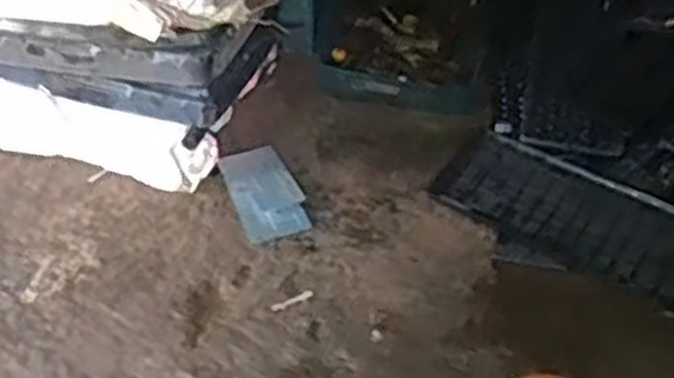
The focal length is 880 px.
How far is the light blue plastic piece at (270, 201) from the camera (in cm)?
139.7
